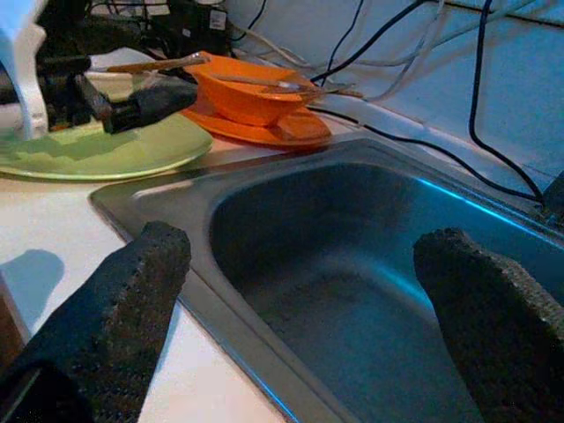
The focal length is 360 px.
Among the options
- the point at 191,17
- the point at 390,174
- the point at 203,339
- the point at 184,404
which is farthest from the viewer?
the point at 191,17

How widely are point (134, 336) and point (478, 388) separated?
0.072 m

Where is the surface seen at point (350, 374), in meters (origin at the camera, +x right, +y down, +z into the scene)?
(0.074, 0.178, 0.374)

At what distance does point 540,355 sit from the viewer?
6.2cm

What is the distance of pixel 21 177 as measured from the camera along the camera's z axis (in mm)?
259

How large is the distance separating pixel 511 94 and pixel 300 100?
0.265 meters

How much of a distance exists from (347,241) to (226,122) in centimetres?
23.2

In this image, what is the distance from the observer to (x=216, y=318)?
18.9 centimetres

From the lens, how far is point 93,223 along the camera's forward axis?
23.5cm

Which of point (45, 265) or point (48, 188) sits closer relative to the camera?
point (45, 265)

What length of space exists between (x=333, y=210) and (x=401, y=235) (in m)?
0.103

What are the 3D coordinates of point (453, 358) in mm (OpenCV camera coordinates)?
(41, 36, 84)

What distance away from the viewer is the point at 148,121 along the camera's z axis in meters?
0.233

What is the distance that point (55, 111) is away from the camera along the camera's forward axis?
0.679ft

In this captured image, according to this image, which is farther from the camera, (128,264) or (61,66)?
(61,66)

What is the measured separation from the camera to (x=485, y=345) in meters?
0.074

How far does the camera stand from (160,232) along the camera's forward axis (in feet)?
0.287

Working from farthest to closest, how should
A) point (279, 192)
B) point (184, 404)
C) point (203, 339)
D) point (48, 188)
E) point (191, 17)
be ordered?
point (191, 17), point (279, 192), point (48, 188), point (203, 339), point (184, 404)

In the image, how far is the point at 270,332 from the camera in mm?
189

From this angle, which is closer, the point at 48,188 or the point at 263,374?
the point at 263,374

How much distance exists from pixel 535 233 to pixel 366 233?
0.640 feet

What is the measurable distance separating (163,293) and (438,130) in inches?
20.67

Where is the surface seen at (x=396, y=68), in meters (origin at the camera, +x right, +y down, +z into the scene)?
(0.173, -0.208, 0.526)
